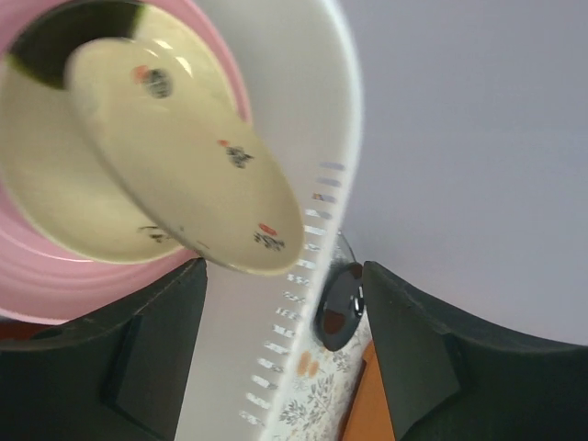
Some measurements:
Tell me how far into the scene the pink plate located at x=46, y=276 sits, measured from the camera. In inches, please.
approximately 7.5 inches
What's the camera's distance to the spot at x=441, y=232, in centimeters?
approximately 46.8 centimeters
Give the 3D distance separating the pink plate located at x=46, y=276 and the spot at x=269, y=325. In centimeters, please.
approximately 13.5 centimeters
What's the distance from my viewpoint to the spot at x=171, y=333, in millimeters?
approximately 107 millimeters
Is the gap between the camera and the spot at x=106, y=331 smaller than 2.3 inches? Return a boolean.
false
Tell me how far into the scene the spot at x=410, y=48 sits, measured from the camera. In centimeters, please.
approximately 26.9 centimeters
